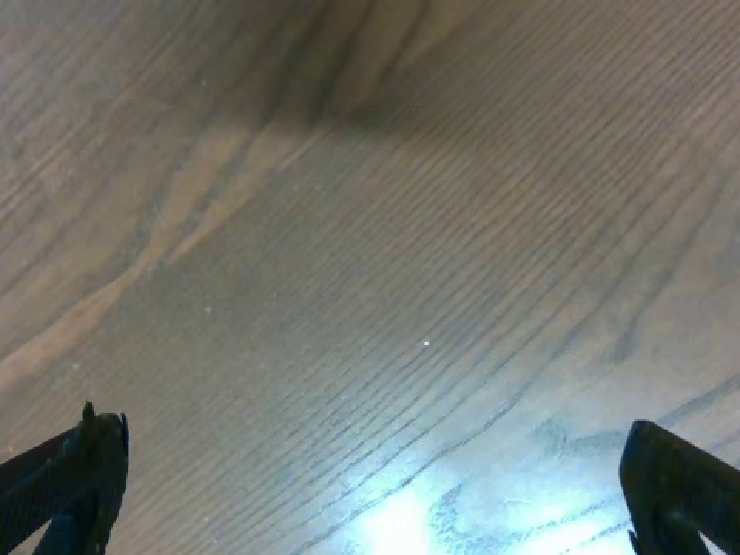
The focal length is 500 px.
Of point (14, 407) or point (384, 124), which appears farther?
point (14, 407)

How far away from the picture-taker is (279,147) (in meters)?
0.252

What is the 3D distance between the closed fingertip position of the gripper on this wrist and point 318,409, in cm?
16.8

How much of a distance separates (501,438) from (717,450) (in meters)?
0.104

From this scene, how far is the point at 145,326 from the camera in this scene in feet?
0.864

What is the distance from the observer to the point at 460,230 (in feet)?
0.808

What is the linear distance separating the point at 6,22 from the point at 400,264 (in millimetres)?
244

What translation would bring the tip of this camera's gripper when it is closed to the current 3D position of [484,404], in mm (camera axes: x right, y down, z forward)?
(57, 29, 155)

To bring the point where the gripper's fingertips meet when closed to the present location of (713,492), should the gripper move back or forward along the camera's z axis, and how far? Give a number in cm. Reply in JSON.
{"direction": "back", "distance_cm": 2.4}

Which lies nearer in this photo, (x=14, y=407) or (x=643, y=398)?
(x=643, y=398)

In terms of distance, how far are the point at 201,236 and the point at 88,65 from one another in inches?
4.24

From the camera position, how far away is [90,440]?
3.30 inches

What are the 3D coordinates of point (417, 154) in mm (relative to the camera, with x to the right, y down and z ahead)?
(23, -60, 246)

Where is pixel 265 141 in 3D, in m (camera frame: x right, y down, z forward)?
(-0.052, -0.069, 0.253)

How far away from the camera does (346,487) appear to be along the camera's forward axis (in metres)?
0.258

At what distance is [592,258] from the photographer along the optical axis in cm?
24.1

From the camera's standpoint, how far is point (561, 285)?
9.58 inches

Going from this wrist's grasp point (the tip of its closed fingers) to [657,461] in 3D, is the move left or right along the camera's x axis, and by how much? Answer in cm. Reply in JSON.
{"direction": "right", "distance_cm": 4.8}

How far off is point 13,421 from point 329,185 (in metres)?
0.216

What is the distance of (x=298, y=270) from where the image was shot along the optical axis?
255mm

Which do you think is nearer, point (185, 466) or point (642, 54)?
point (642, 54)

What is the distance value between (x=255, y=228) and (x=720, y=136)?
230 mm

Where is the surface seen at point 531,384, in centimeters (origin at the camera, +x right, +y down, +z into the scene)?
(8.0, 5.3, 24.7)

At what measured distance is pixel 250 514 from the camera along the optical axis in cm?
26.3

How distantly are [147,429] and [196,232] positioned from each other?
0.109 m
